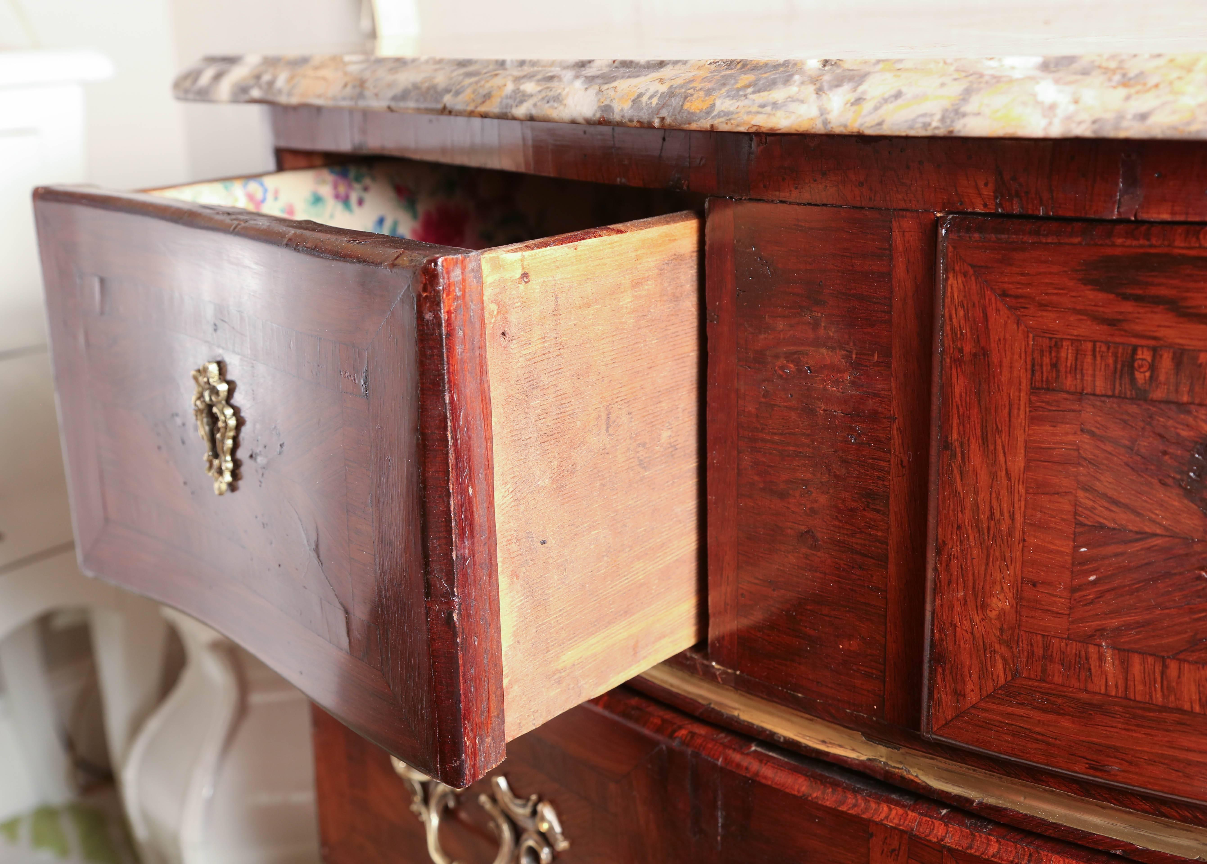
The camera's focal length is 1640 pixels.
Range to the drawer pull near (x=215, y=424)? (in mm)

919

How much distance separates the camera from the spot at pixel (x=408, y=371)? (in mm)

769

what is distance of the spot at pixel (x=814, y=741) to the camera
(in mm)

889

Distance of the spot at pixel (x=408, y=371) relative to the drawer pull near (x=215, y=424)? (in mm)

198

distance camera the spot at pixel (x=1125, y=610)
(in mm)

765

I'd like the distance from the camera to the spot at pixel (x=519, y=301). (in mm)

786

